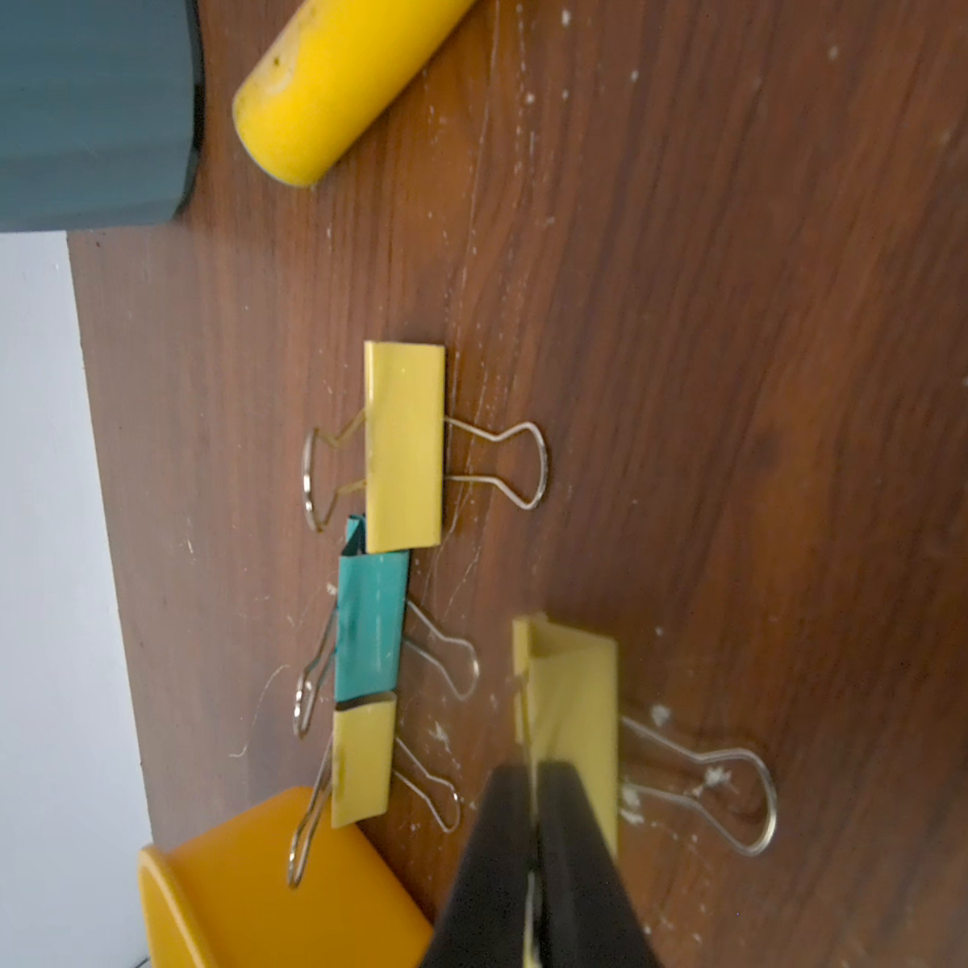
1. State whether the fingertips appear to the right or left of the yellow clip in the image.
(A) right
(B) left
(B)
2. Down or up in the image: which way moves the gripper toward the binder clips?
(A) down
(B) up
(B)
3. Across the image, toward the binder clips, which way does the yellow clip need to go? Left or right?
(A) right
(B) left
(B)
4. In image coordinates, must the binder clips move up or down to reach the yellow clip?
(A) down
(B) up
(A)
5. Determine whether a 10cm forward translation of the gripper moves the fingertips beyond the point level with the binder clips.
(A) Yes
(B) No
(A)
